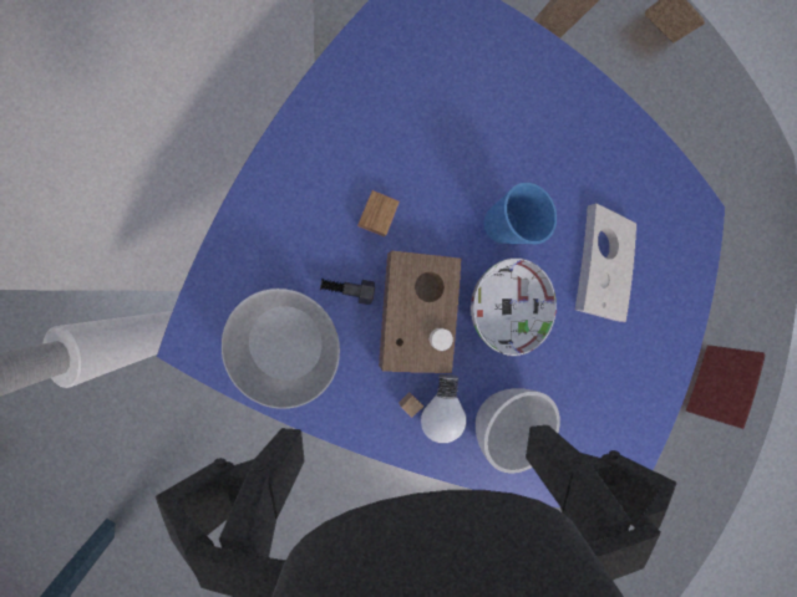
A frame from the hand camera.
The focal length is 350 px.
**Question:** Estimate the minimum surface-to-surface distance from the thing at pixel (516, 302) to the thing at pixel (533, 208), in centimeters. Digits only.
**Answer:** 1.9

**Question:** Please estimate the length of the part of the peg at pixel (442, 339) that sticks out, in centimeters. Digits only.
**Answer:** 1.2

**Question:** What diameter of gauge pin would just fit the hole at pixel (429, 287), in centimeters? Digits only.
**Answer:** 3.7

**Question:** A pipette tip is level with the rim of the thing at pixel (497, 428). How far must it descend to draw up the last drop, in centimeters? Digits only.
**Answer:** 5.9

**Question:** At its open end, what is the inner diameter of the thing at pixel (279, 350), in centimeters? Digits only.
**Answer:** 12.7

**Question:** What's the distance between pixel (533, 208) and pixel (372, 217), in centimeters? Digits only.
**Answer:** 20.7

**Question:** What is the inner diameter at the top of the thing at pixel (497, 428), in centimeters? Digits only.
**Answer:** 10.6

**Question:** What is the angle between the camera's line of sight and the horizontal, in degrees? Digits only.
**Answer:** 79

